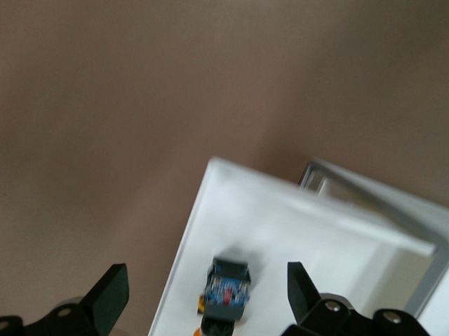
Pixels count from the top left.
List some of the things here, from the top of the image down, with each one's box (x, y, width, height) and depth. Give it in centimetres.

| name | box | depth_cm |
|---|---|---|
| white plastic tray | [149, 159, 283, 177] | 23.7 |
| gray metal frame | [299, 160, 150, 158] | 20.8 |
| small toy vehicle | [198, 258, 52, 65] | 24.4 |

